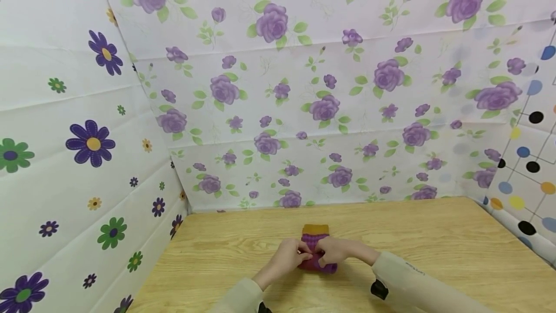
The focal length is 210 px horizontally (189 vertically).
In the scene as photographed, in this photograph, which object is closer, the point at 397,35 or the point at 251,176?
the point at 397,35

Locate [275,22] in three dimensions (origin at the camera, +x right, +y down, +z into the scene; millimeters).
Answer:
(-12, -369, 527)

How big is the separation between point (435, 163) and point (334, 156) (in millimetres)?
328

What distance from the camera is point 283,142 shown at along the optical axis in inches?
26.82

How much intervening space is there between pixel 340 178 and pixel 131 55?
0.715 m

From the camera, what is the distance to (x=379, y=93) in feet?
1.978

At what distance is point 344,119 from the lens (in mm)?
638

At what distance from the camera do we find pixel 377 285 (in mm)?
427

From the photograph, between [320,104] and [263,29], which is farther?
[320,104]

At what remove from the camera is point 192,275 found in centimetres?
58.7

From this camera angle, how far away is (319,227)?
0.643 meters

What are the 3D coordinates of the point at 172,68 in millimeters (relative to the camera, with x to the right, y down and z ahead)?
(-283, -261, 565)

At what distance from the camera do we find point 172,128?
0.647 metres

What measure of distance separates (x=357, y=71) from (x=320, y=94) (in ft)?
0.377

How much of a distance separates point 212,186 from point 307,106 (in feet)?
1.465

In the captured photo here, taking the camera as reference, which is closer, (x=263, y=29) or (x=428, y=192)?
(x=263, y=29)

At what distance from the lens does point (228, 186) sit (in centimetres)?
76.0

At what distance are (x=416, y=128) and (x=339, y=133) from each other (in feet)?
0.745

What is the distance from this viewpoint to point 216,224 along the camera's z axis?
2.485 ft

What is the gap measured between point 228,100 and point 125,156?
0.304 meters

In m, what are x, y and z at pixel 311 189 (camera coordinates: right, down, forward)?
(0.112, 0.126, 0.752)
